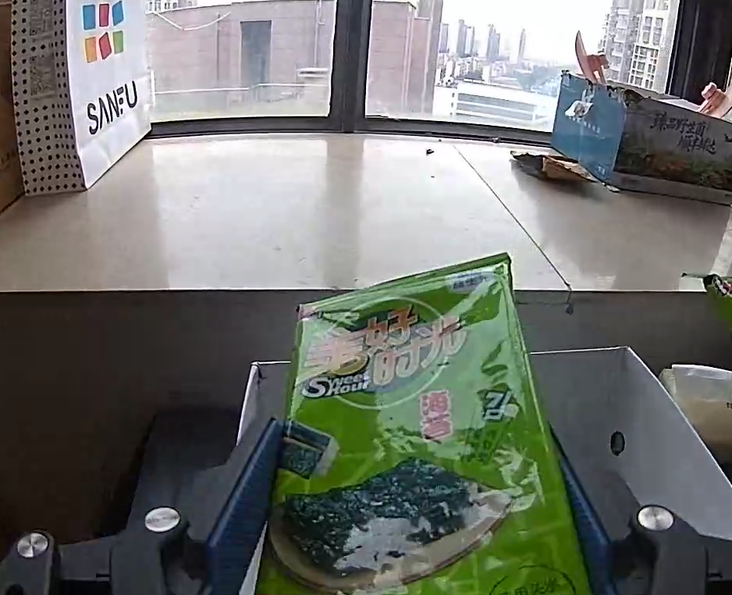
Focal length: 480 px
- What's the camera depth reading for the spot at pixel 477,23?
- Roughly 778 mm.
- Tell me if the green packet at 419,508 is nearer to the camera than 200 mm.
- Yes.
- Work out how far the spot at pixel 206,367 is from the camera's viewpoint.
- It's 403 mm away.
- From the camera, how far is the spot at pixel 451,505?
- It's 94 mm away.
